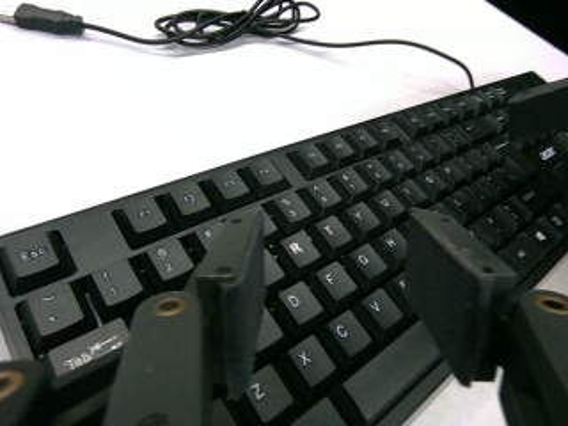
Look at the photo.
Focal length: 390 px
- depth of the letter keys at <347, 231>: 6.7in
